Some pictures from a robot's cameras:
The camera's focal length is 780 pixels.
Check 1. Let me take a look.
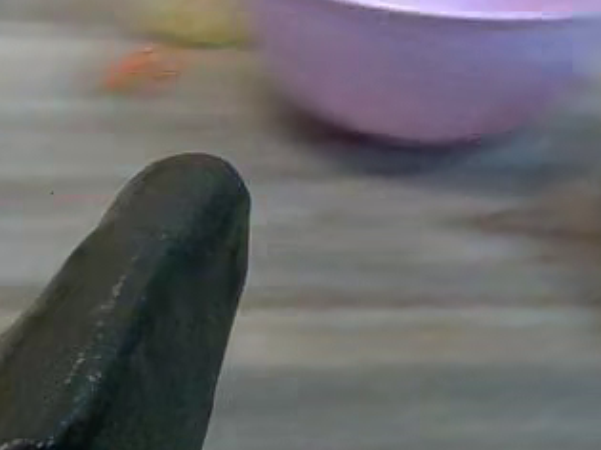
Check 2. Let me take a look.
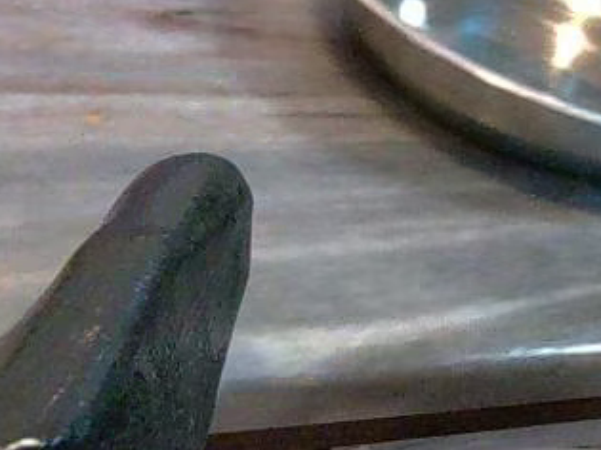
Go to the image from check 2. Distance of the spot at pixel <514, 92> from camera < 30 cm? yes
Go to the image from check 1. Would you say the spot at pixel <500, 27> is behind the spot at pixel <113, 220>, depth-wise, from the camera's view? yes
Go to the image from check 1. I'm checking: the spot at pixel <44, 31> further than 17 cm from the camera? yes
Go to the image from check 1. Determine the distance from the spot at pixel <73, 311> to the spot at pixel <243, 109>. 21 cm
